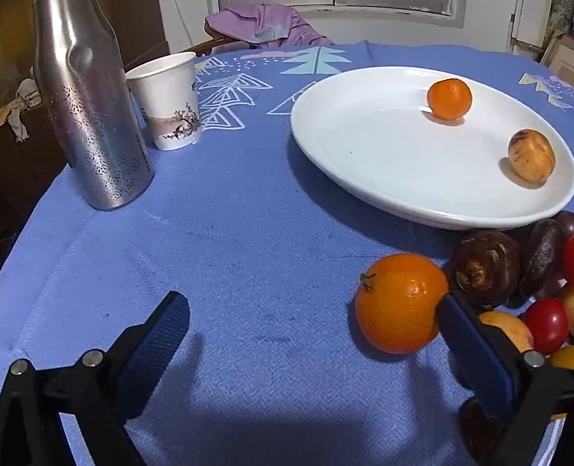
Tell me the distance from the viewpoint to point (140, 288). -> around 17.2 cm
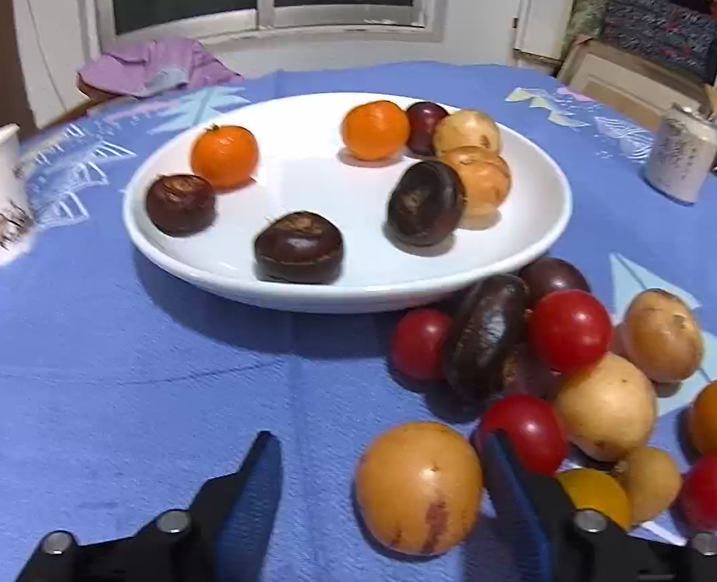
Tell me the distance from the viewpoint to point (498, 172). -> around 20.9 cm
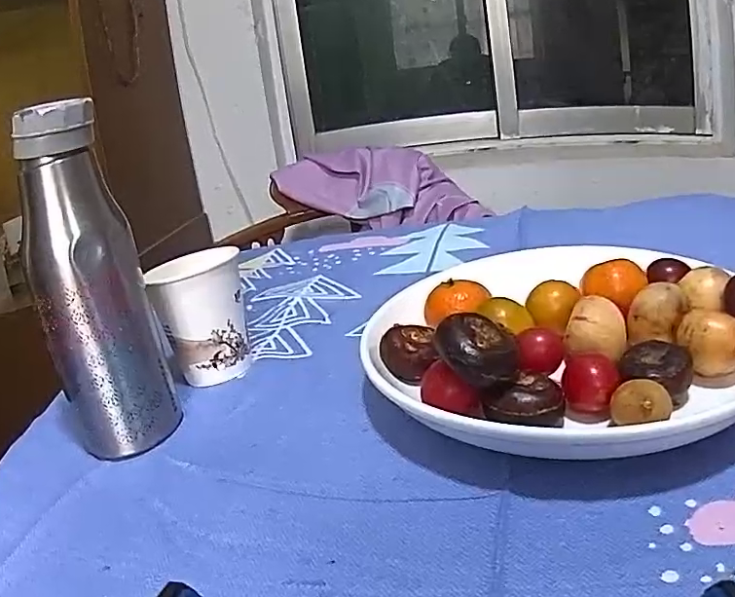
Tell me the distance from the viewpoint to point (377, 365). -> around 33.3 cm
